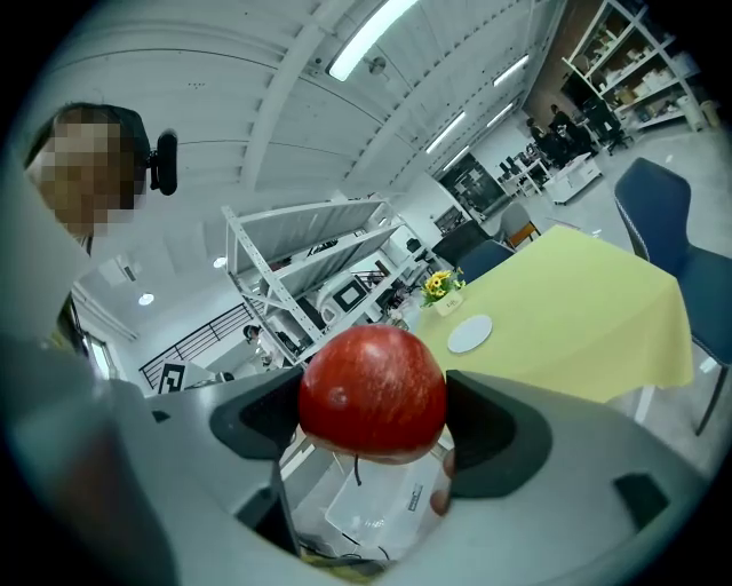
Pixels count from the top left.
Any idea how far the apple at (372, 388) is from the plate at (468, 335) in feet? approximately 1.7 feet
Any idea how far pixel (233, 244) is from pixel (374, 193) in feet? approximately 6.2 feet
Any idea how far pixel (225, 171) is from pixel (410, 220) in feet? approximately 17.4 feet
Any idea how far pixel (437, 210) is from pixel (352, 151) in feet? approximately 11.9 feet
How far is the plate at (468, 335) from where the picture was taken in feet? approximately 1.6 feet
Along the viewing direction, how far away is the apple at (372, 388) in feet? approximately 0.2 feet
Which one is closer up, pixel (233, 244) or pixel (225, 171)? pixel (233, 244)
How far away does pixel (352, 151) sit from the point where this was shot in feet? approximately 8.0 feet
